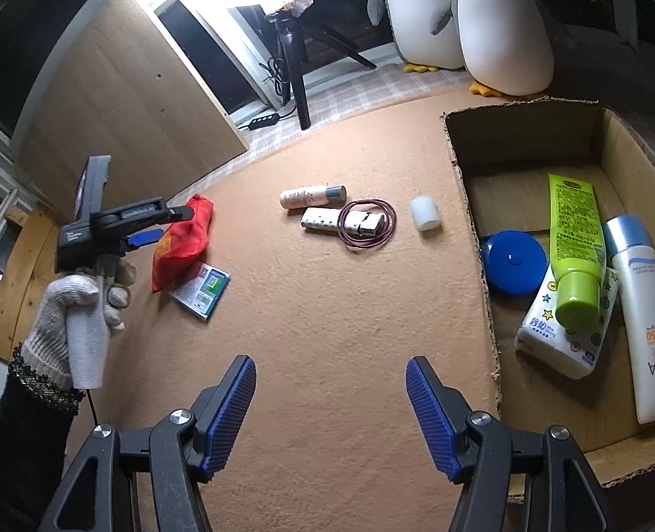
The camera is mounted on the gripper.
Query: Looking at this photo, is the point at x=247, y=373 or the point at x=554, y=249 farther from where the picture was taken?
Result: the point at x=554, y=249
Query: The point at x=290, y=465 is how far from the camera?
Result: approx. 7.2 inches
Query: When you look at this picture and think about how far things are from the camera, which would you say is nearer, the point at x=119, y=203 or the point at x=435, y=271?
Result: the point at x=435, y=271
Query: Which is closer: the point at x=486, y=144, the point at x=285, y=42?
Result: the point at x=486, y=144
